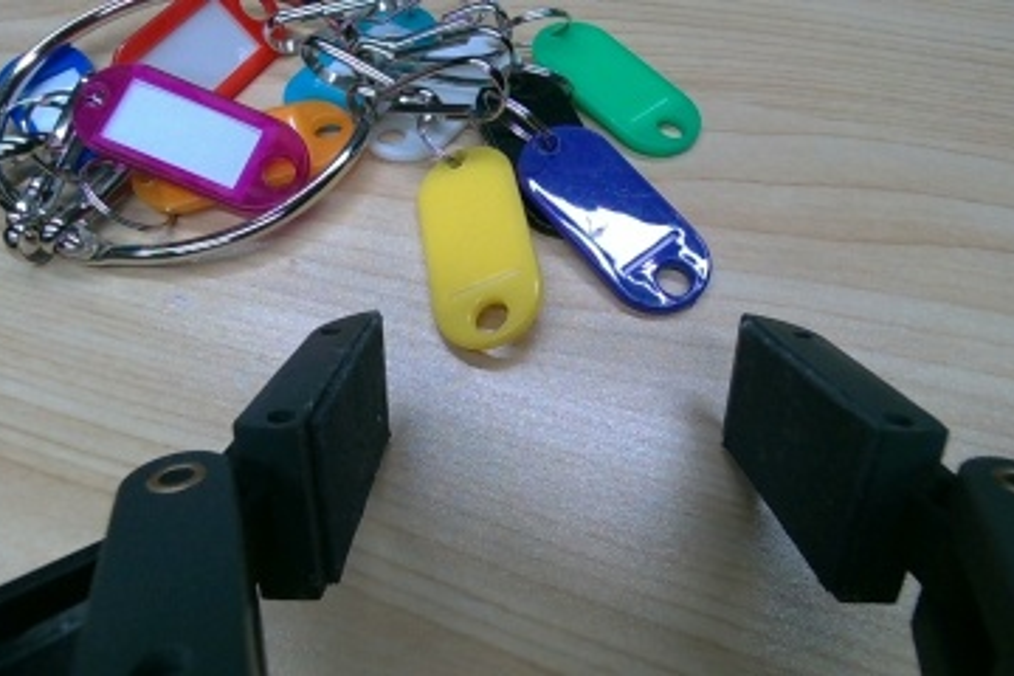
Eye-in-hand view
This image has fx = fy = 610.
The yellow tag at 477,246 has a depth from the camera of twelve centimetres.
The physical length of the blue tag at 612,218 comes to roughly five centimetres.
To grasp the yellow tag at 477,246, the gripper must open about two centimetres.
